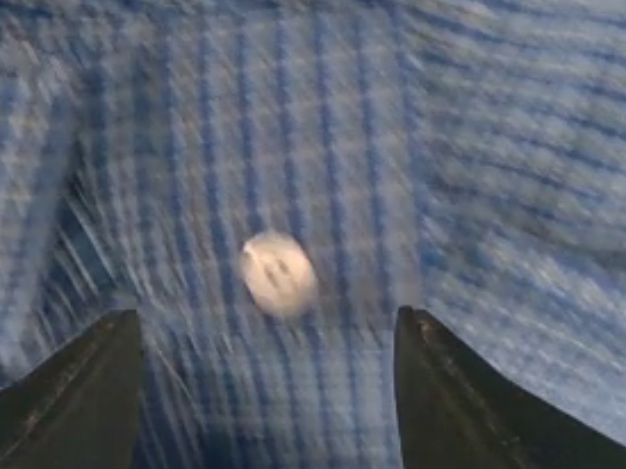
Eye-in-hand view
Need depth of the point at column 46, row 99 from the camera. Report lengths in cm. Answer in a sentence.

The camera is separated from the point at column 46, row 99 by 17.0 centimetres.

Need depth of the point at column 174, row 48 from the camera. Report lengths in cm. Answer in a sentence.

The camera is separated from the point at column 174, row 48 by 17.9 centimetres.

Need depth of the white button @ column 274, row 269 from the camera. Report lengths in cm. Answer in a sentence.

The camera is separated from the white button @ column 274, row 269 by 19.3 centimetres.

